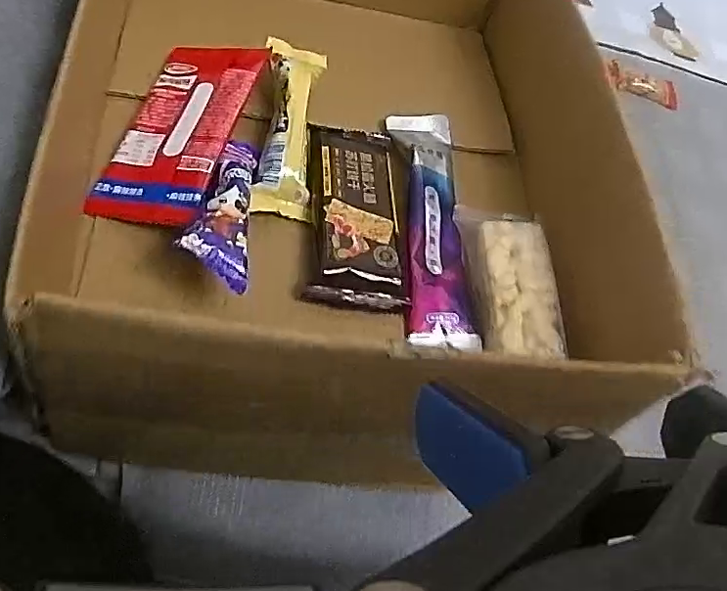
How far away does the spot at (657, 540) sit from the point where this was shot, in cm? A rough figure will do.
Estimated at 7 centimetres.

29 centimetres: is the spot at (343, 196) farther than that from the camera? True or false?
true

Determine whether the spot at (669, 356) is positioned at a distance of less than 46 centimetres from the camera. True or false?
true

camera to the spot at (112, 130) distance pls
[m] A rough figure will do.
Around 0.39 metres.

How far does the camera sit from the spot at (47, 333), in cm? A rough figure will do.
The camera is 23 centimetres from the spot at (47, 333).

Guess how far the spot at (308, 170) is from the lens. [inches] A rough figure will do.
Around 16 inches.

